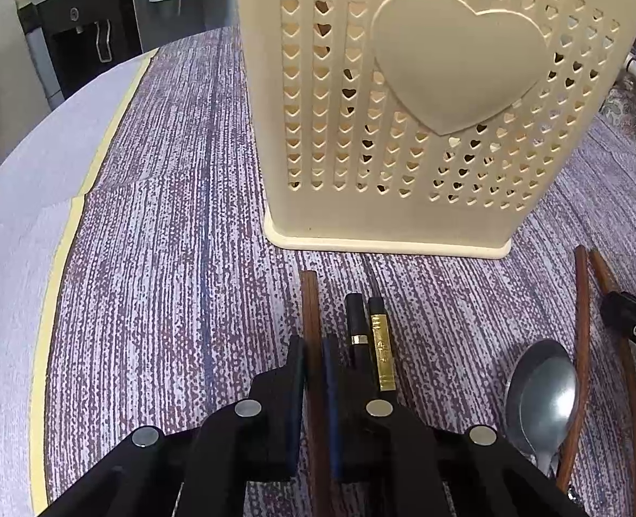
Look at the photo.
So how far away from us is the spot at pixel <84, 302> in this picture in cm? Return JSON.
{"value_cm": 13.4}
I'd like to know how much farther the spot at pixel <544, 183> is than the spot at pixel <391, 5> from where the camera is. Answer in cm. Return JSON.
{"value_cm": 5.0}
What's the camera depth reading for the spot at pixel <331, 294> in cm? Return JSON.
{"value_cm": 14.4}
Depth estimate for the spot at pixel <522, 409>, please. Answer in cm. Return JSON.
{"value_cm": 9.7}
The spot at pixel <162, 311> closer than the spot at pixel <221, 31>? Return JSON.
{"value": true}
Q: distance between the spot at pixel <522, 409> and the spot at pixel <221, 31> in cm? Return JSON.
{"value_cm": 50.5}
